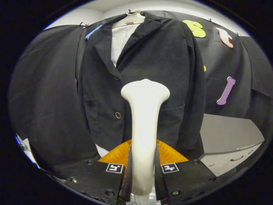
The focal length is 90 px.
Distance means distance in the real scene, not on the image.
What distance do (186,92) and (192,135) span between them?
163mm

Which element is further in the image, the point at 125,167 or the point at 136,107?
the point at 136,107

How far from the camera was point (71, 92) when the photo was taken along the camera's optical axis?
2.450 feet

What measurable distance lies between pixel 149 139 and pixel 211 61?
75.3cm

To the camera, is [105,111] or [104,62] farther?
[105,111]

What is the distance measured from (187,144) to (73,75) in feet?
3.469

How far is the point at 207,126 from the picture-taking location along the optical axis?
11.63 inches

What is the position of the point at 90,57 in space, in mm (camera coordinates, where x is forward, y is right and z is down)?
(256, -168, -182)

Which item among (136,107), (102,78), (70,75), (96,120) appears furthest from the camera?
(70,75)

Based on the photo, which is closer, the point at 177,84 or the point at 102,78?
the point at 177,84

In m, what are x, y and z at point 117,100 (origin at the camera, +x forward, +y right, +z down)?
(0.263, -0.055, -0.006)

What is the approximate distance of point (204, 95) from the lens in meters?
0.201

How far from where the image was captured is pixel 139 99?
138mm

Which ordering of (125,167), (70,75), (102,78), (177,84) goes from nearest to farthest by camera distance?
1. (125,167)
2. (177,84)
3. (102,78)
4. (70,75)

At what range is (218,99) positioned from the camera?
53.3 centimetres

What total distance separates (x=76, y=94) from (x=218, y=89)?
131.6 centimetres

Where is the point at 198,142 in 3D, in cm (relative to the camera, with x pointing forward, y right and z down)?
(24.1, 21.5, 16.4)

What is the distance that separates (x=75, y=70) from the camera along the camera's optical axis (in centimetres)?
72.1

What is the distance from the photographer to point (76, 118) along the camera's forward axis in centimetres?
83.1

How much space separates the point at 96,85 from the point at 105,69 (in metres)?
0.070

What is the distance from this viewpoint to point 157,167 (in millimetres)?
63

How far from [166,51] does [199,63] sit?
0.106 meters

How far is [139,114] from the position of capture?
0.424 feet
